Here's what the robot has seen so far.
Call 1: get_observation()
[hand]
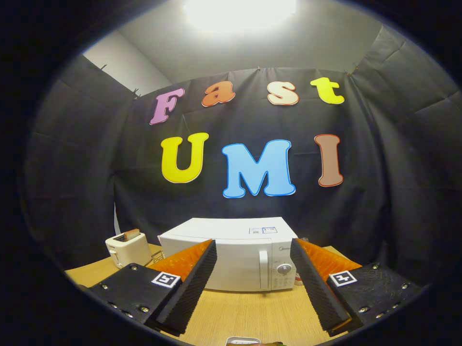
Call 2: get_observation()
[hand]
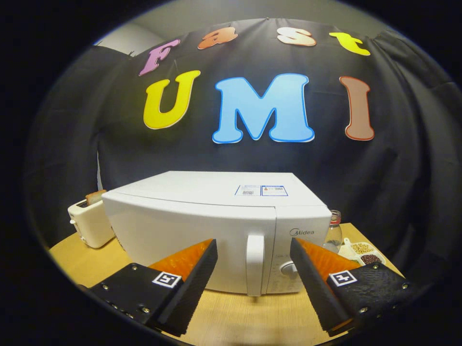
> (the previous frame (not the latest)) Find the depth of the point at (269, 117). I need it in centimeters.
79.1 centimetres
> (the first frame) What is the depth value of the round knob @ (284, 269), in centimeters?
32.7 centimetres
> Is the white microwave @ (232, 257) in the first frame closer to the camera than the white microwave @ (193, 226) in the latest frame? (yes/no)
no
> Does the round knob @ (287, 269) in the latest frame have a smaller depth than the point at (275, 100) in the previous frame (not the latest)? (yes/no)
yes
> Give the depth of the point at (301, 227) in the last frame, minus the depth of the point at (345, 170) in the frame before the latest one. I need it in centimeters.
-48.6 centimetres
